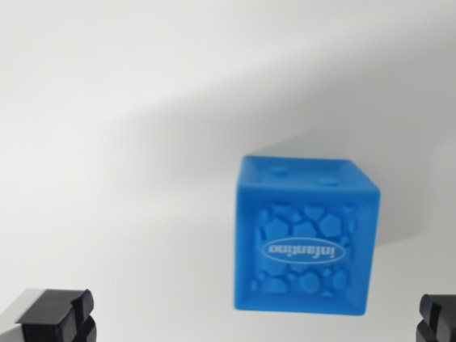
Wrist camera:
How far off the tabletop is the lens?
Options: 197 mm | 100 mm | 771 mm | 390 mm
197 mm
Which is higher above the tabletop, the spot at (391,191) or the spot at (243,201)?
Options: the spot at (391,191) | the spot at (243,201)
the spot at (243,201)
